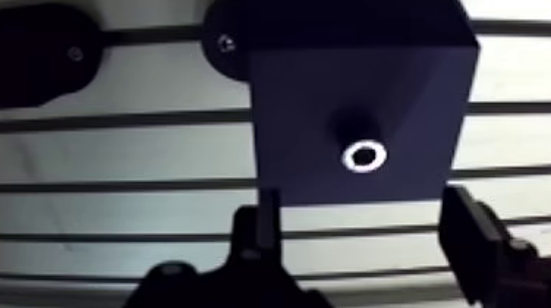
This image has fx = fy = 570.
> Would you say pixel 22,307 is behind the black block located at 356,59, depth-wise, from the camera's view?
yep
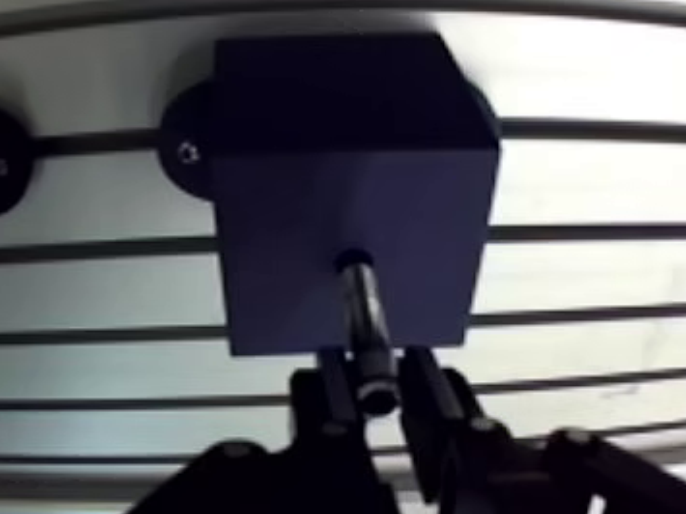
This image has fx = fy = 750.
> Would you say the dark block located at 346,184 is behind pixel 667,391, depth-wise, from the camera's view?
nope
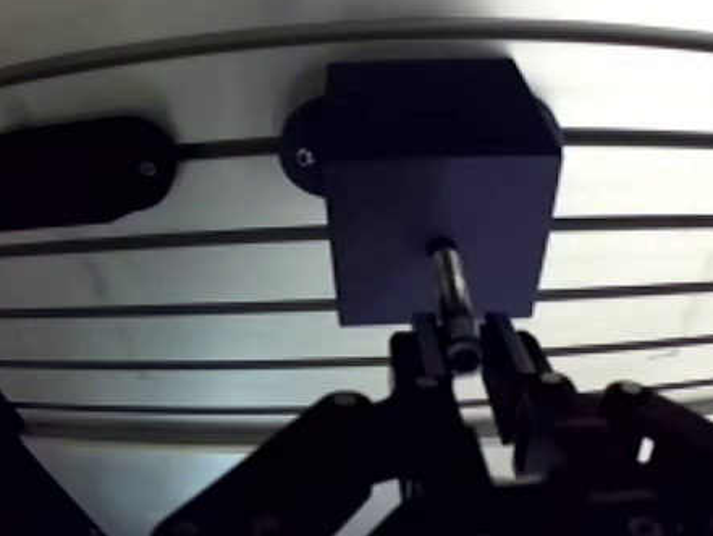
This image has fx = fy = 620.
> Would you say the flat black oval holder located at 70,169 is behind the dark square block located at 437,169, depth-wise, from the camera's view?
yep
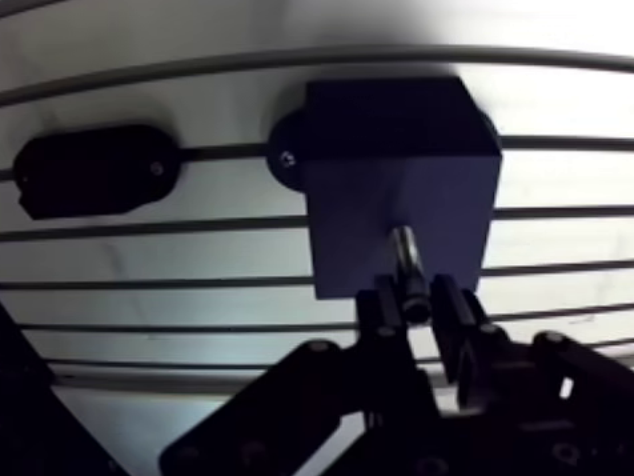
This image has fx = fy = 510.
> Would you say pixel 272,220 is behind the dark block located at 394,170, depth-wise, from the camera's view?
yep
